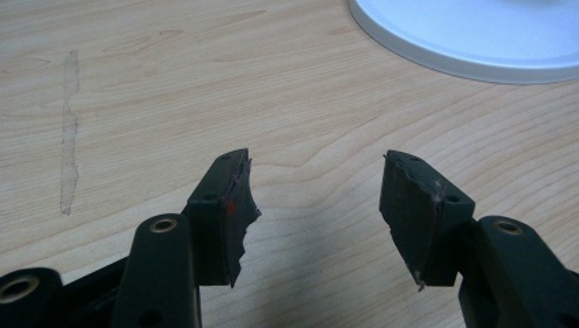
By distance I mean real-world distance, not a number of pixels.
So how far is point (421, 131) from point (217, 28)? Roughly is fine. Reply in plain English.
Roughly 18 centimetres in a straight line.
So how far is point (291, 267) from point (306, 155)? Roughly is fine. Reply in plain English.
Roughly 6 centimetres in a straight line.
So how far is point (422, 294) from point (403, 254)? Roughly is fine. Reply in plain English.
Roughly 5 centimetres in a straight line.
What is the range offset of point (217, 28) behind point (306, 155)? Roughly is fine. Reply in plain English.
Roughly 8 centimetres.
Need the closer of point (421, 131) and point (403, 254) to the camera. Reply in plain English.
Going with point (403, 254).
